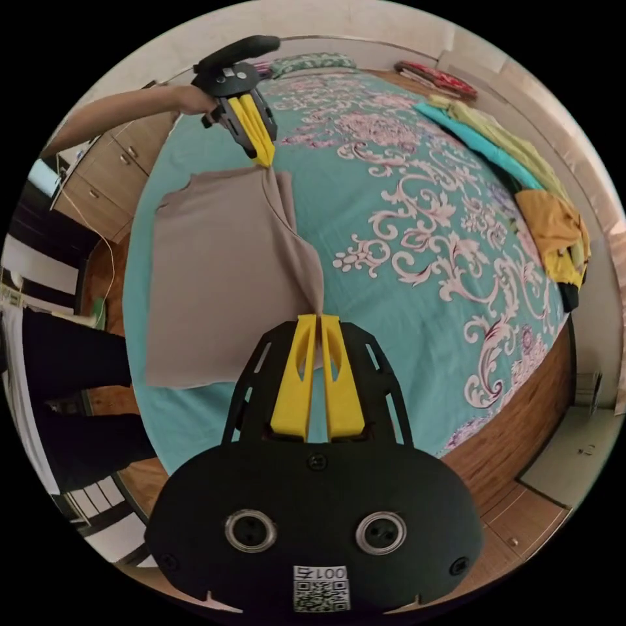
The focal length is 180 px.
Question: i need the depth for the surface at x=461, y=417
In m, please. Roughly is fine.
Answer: 0.16

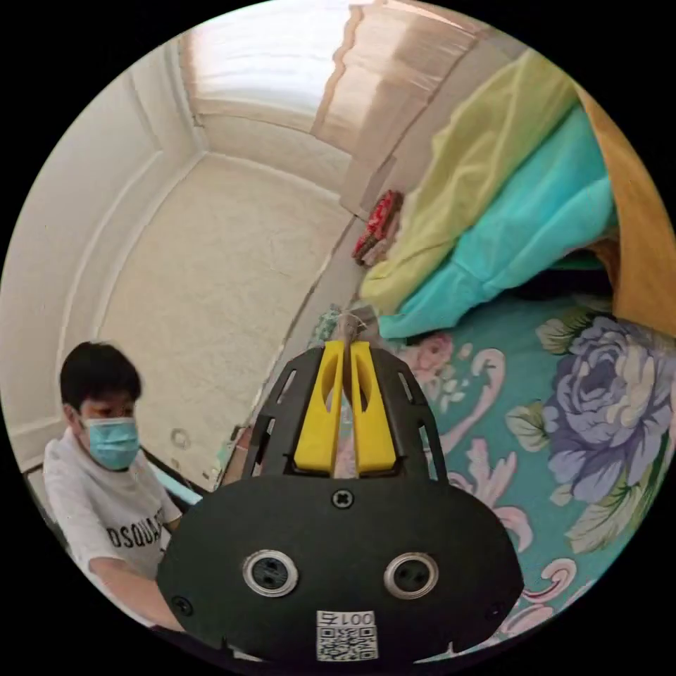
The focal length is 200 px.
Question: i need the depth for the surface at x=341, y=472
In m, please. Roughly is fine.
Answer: 0.38

